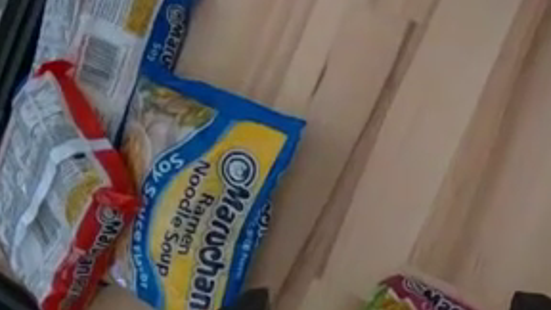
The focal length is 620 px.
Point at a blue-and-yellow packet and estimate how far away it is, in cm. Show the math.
Position in the image: (207, 146)
Edge pixels: (147, 300), (225, 90)
Size in the image = √((225 − 147)² + (300 − 90)²) = 224 px
Physical size ≈ 12.5 cm
Distance from the camera = focal length × physical size ÷ size in the image = 620 × 12.5 ÷ 224 = 34.6 cm
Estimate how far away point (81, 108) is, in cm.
35.7
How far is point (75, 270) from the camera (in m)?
0.350
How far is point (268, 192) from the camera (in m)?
0.331
